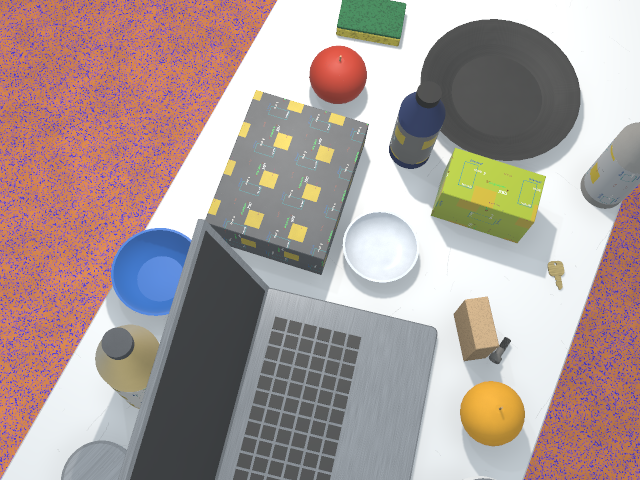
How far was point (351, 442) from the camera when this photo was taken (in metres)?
0.986

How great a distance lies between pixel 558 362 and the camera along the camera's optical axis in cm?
104.5

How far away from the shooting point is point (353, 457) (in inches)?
38.59

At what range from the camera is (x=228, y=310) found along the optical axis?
94.3 cm

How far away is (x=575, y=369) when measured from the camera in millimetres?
1745

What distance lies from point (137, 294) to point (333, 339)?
0.254 metres

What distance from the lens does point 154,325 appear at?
1.035m

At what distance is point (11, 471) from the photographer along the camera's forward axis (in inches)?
38.05

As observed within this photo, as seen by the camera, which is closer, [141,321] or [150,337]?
[150,337]

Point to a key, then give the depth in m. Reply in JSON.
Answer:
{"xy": [556, 272], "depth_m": 1.084}

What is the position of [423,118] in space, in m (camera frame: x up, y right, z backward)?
(0.150, 0.127, -1.012)

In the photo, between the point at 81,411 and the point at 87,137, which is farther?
the point at 87,137

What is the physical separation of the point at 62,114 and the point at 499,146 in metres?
1.141

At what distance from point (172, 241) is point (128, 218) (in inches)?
31.26

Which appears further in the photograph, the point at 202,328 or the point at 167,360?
the point at 202,328

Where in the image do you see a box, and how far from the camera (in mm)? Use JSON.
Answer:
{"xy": [488, 196], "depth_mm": 1032}

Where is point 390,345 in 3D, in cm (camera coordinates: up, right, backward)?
(-13.2, 8.8, -102.9)

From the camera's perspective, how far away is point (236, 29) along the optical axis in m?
1.991

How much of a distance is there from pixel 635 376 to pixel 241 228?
43.34 inches
